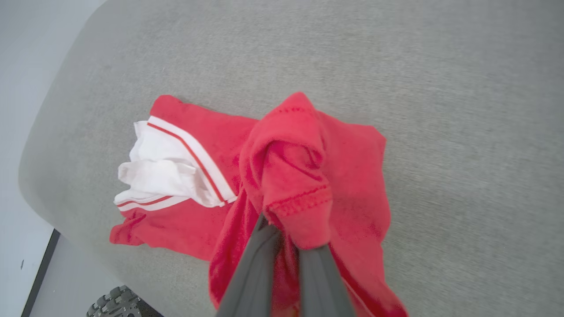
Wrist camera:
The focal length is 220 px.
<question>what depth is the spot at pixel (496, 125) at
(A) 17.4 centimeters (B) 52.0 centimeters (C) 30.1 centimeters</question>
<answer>(A)</answer>
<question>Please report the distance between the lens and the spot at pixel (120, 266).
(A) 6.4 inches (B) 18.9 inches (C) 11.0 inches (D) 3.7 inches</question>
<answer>(C)</answer>
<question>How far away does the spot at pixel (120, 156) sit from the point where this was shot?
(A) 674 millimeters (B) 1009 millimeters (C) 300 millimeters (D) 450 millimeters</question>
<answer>(C)</answer>
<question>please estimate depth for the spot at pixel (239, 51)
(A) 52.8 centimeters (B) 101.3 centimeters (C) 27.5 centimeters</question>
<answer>(C)</answer>
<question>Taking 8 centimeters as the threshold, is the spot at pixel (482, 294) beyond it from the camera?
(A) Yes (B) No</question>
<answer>(A)</answer>
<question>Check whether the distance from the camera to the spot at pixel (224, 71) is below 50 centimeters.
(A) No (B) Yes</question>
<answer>(B)</answer>
